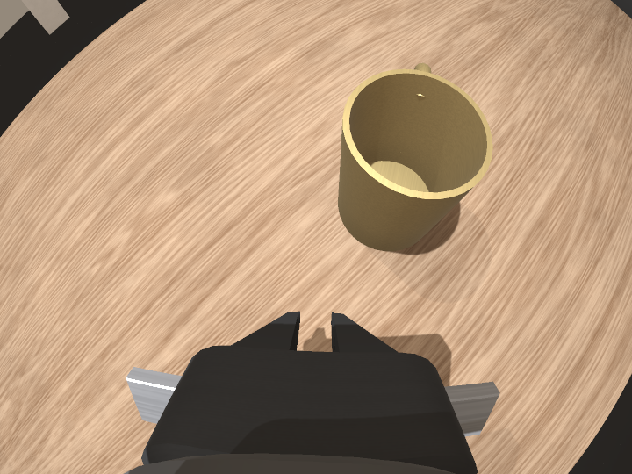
The estimated distance from the point at <106, 293> to the mug seen at <411, 153> is 25.5 cm.
The image puts the mug seen at <411, 153> at a depth of 21.4 cm.
The estimated depth of the point at <530, 133> from the camera is 24.2 cm.
Of the point at <60, 141> and the point at <39, 286>, the more distant from the viewpoint is the point at <60, 141>.
The point at <106, 293> lies at roughly 22.1 cm from the camera.
The z-distance from the camera to the point at <492, 254> is 21.7 cm.
The distance separating the point at <39, 286> and the point at <60, 141> is roughly 15.5 cm.
The real-world distance between the point at <36, 317> and the point at <193, 239> is approximately 18.5 cm.
